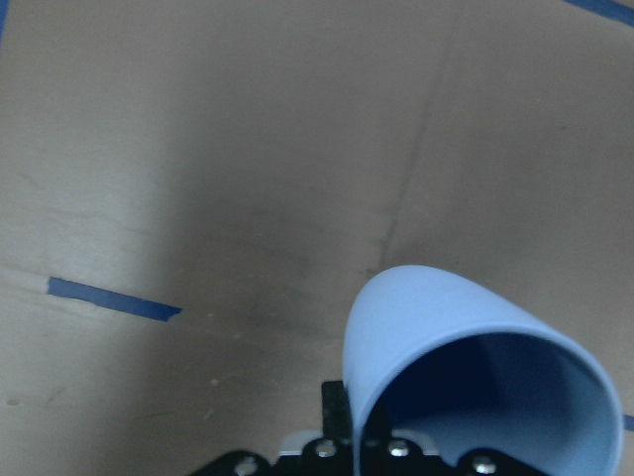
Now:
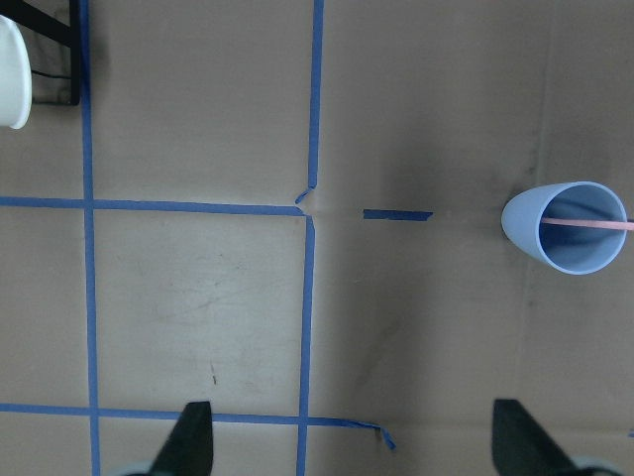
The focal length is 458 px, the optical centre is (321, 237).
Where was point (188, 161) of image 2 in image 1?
out of view
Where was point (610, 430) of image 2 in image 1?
out of view
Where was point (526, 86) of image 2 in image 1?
[389, 124]
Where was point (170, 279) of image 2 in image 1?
out of view
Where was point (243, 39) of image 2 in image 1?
out of view
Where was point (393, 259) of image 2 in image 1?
[94, 378]
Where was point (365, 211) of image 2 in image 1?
[52, 281]
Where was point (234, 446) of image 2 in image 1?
out of view
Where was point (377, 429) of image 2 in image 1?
out of view
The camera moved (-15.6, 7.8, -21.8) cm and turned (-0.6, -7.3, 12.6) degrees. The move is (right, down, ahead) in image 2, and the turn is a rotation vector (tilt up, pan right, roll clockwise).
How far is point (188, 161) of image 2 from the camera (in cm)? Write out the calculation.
Same point in image 1: out of view, so can't triangulate
Depth ≈ 48.6 cm
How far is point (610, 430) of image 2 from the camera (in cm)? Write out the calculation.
Same point in image 1: out of view, so can't triangulate
Depth ≈ 52.2 cm
